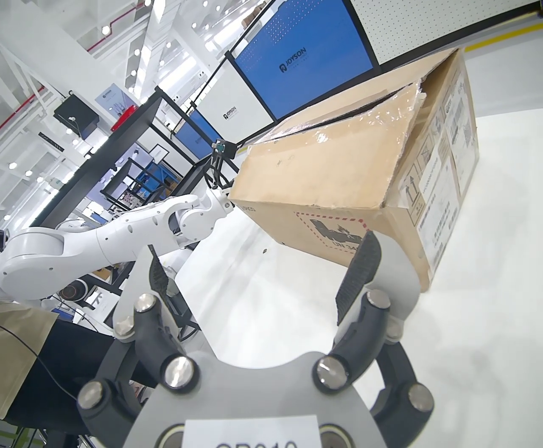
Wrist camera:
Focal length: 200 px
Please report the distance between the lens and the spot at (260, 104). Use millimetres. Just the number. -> 2850
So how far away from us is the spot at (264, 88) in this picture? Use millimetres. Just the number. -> 2641
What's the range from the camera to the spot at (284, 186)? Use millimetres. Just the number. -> 270
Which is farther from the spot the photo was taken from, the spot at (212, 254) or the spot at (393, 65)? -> spot at (393, 65)
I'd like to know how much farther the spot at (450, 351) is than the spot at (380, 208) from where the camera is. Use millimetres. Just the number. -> 44
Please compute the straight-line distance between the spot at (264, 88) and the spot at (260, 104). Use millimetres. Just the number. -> 235
